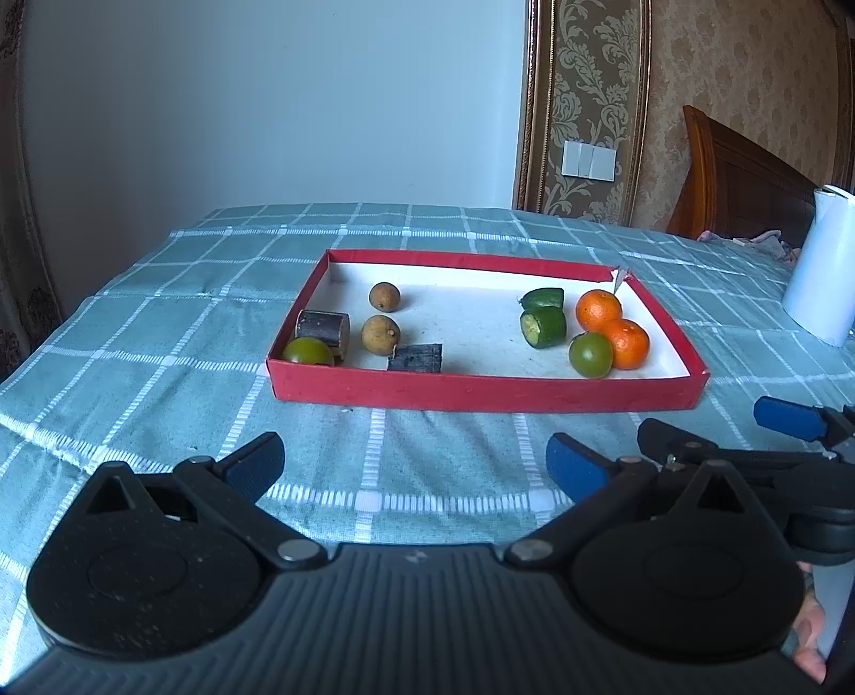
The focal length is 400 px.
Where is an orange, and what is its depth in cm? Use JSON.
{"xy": [630, 341], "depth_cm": 28.0}
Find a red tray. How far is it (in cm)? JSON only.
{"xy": [458, 302], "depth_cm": 36.8}
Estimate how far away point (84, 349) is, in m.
0.283
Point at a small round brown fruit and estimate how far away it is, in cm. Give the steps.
Location: (381, 334)
Opposite edges: (370, 351), (389, 319)
Size in pixels = √((389 - 370)² + (351 - 319)²) = 37 px
Physical size ≈ 2.7 cm
Depth = focal length × physical size / size in pixels = 400 × 2.7 / 37 = 29.2 cm
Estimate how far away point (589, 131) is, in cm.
83.5
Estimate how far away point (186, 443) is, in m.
0.213
